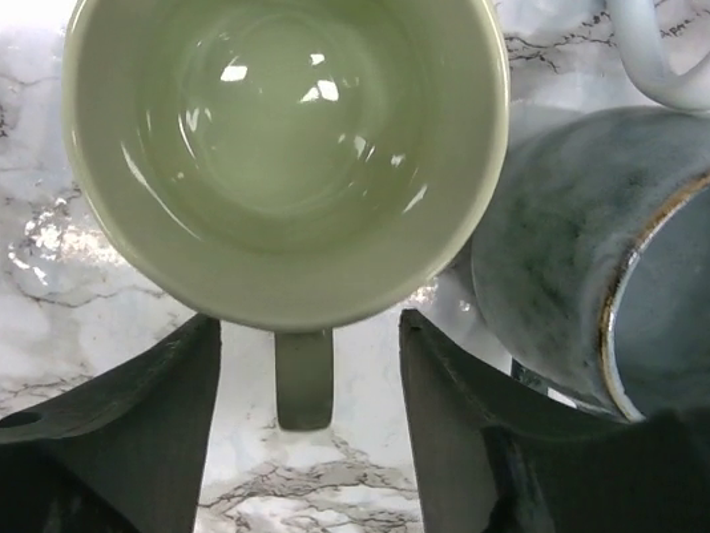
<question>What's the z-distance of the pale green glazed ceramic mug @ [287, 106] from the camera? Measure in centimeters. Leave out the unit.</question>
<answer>16.2</answer>
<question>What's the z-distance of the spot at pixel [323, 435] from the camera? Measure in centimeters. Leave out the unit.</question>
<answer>22.5</answer>
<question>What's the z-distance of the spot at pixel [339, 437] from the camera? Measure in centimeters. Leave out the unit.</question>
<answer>22.6</answer>
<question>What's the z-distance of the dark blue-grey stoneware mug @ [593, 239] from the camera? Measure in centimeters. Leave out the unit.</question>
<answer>13.0</answer>
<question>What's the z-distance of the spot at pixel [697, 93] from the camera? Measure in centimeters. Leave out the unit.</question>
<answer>13.2</answer>
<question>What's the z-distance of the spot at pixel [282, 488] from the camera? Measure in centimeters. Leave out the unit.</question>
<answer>23.0</answer>
